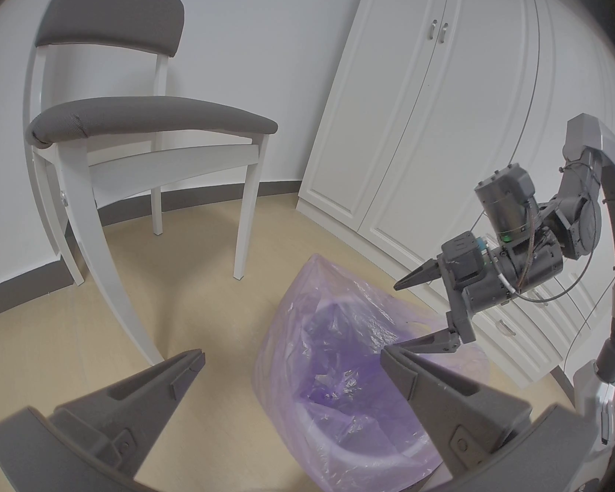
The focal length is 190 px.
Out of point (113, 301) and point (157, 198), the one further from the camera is point (157, 198).
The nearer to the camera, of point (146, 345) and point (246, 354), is point (146, 345).
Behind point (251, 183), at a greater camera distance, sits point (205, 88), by 15.2 cm.
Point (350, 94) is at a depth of 73.0 cm.
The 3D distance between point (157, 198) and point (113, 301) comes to 50.7 cm.
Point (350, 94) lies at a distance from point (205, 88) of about 61.0 cm.
